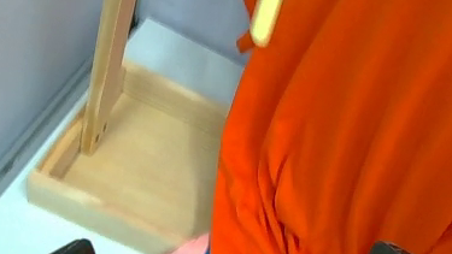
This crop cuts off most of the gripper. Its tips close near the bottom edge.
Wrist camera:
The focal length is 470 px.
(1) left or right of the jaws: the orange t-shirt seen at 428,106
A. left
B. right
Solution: B.
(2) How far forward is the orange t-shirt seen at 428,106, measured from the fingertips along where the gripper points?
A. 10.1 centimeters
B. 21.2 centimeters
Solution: B.
